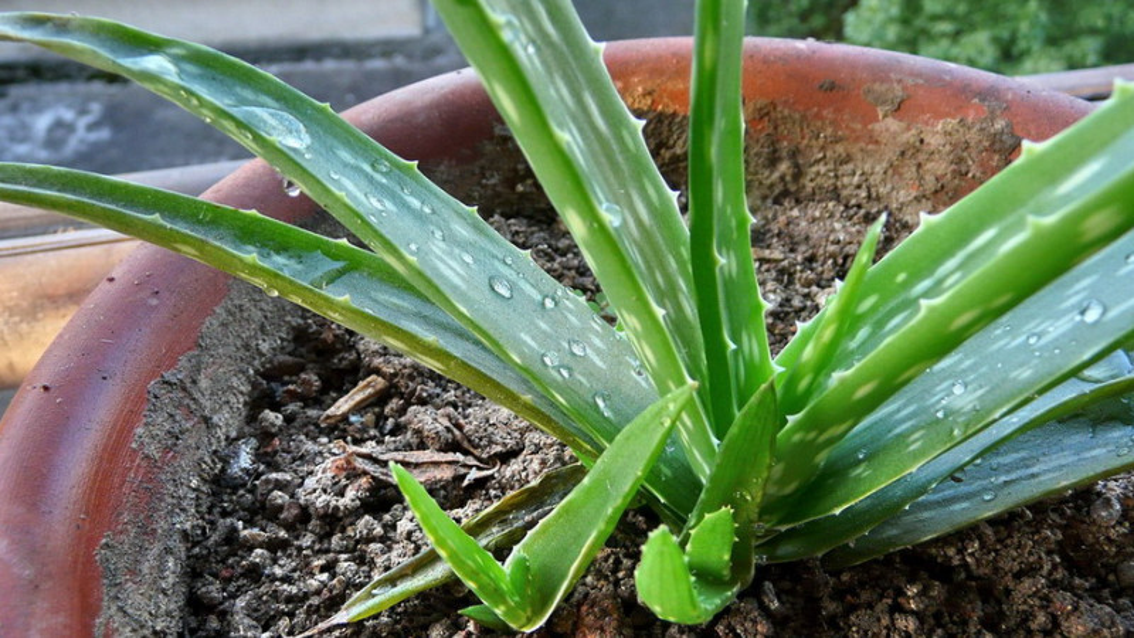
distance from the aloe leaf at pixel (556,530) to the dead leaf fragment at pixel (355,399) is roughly 14 cm
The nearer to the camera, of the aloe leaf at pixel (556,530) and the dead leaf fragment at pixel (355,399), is the aloe leaf.
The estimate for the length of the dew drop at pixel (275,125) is 2 cm.
